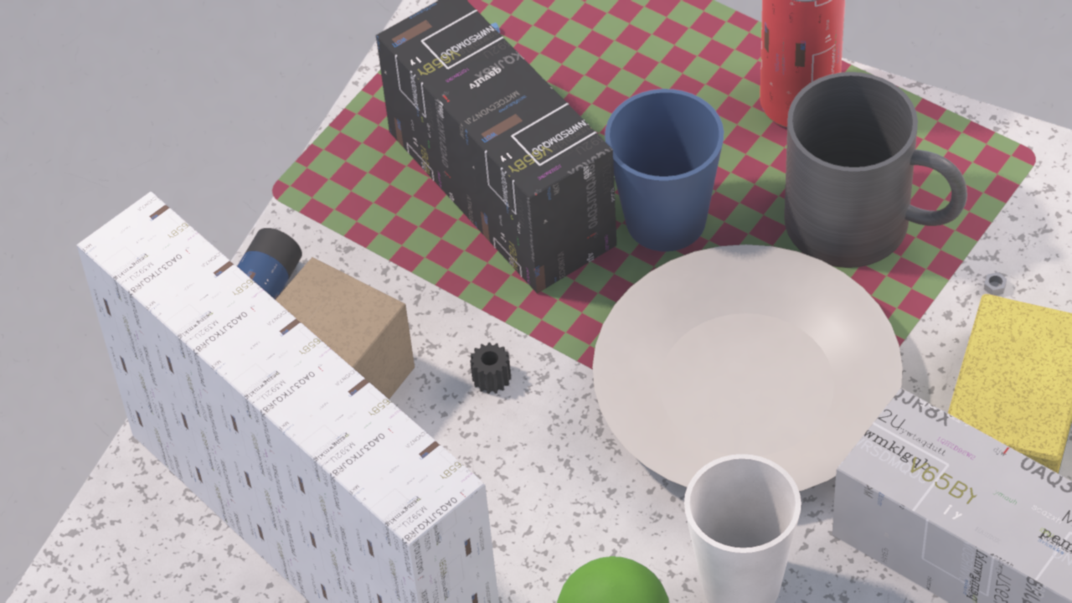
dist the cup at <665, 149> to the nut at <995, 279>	0.7 ft.
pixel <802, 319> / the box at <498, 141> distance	0.7 ft.
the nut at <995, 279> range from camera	5.9 ft.
